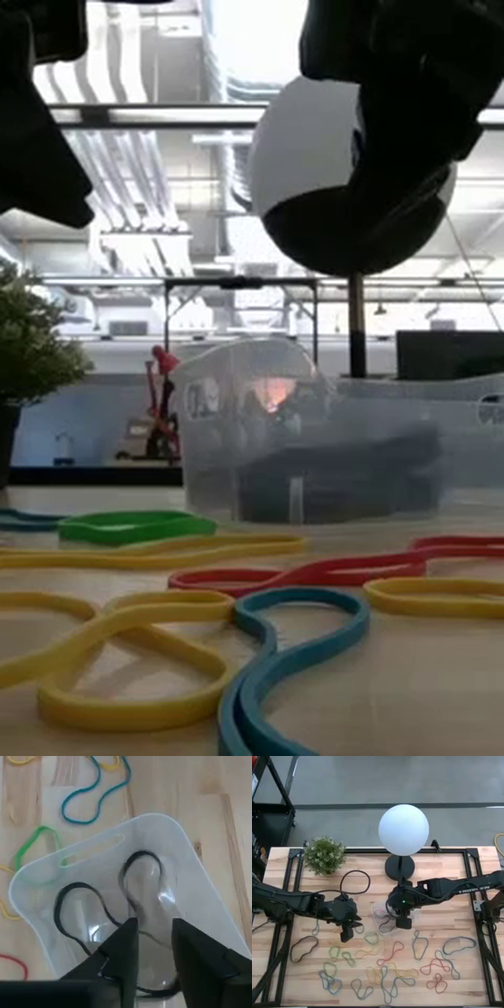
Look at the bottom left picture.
Should the end effector go left or right so it's aligned with the bin @ (x=123, y=853)?

Left

How far forward of the tool tip is the bin @ (x=123, y=853), along the tool axis?

167 mm

